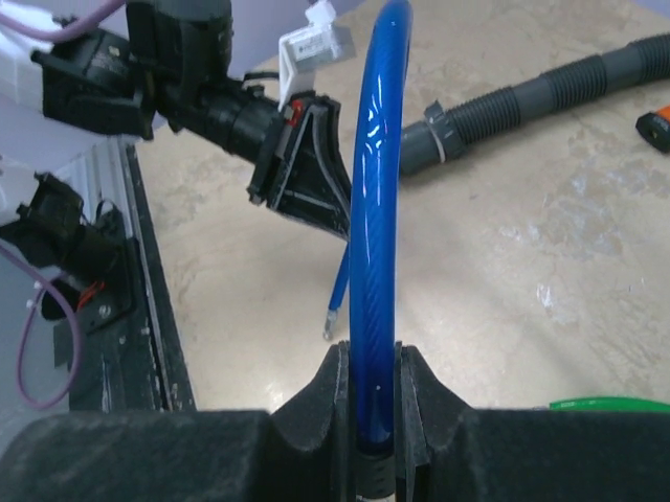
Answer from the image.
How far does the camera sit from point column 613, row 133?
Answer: Its depth is about 46.1 cm.
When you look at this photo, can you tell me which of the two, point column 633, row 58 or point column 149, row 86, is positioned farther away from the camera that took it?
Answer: Point column 633, row 58, by depth.
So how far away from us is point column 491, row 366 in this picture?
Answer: Roughly 39.0 cm from the viewpoint.
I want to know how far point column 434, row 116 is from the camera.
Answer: The camera is 48.8 cm from point column 434, row 116.
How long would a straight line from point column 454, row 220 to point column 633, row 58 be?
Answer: Around 25.8 cm, point to point.
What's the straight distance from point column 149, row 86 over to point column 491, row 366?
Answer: Around 37.3 cm.
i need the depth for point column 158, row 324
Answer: Around 57.2 cm.
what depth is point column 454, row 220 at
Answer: Estimated at 48.4 cm.
